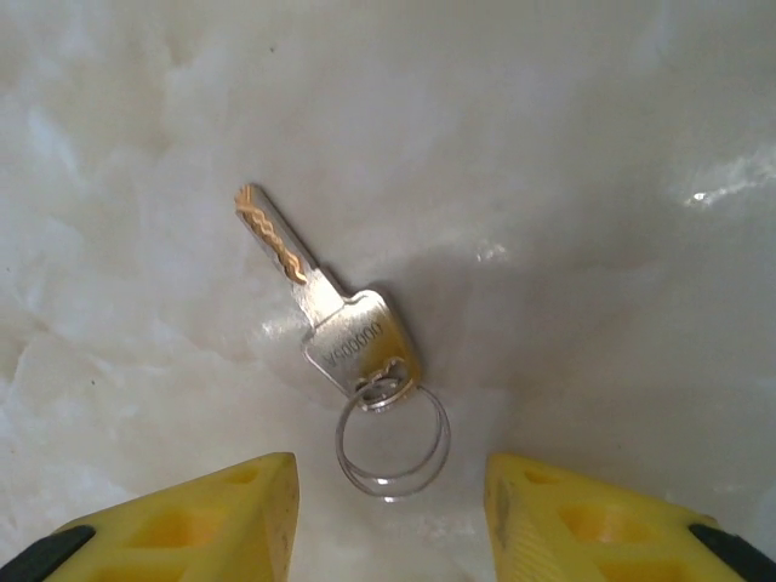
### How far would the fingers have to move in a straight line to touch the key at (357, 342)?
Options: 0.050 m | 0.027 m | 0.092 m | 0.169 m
0.027 m

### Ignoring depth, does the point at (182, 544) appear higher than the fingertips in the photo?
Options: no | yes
no

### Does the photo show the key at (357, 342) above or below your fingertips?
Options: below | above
above

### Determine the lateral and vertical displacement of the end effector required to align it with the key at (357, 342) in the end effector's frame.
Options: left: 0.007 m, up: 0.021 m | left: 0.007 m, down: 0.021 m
left: 0.007 m, up: 0.021 m

